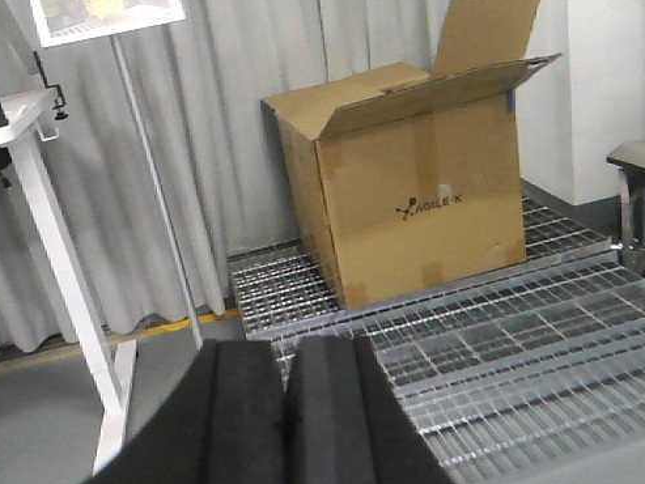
Quick one: depth of the spot at pixel (572, 403)? (in m) No need to be exact. Answer: roughly 1.5 m
checking depth order, the spot at pixel (94, 339) or the spot at pixel (448, 81) nearer the camera? Answer: the spot at pixel (448, 81)
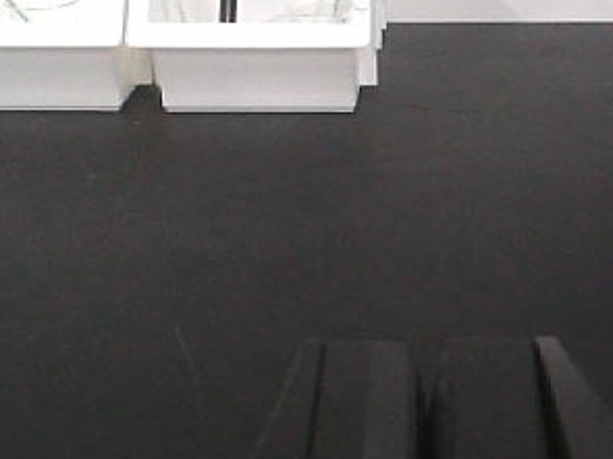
Quick one: depth of the spot at pixel (356, 217)? (in m) No need to be exact. Answer: roughly 0.5 m
checking depth order, the spot at pixel (50, 15) or the spot at pixel (348, 316) nearer the camera? Answer: the spot at pixel (348, 316)
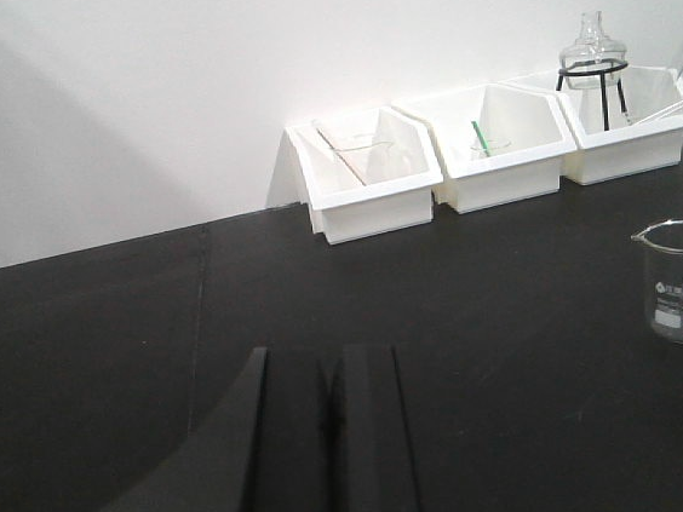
Quick one: depth of the spot at pixel (189, 224)? (in m) No need to be exact. Answer: roughly 0.9 m
checking depth order, the spot at pixel (229, 188) or the spot at pixel (649, 318) nearer the camera? Answer: the spot at pixel (649, 318)
